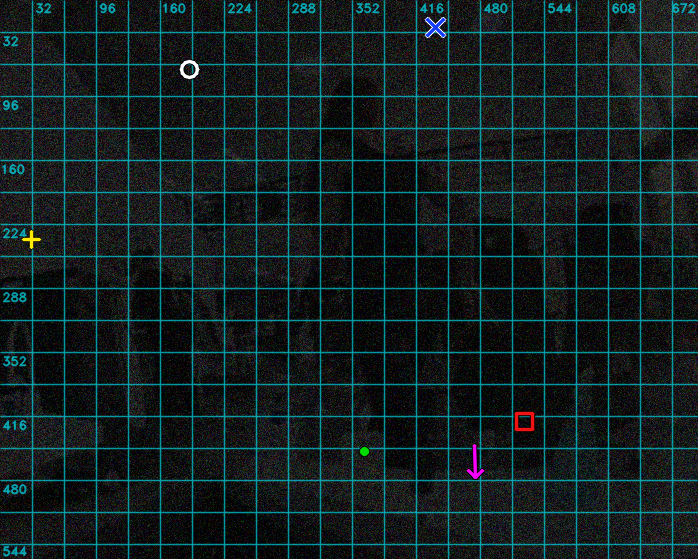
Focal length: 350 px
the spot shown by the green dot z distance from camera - 2.0 ft
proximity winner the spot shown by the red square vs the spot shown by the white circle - the spot shown by the red square
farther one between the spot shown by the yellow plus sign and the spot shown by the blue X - the spot shown by the blue X
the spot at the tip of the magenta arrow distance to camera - 2.1 ft
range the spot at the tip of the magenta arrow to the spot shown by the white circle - 24.5 ft
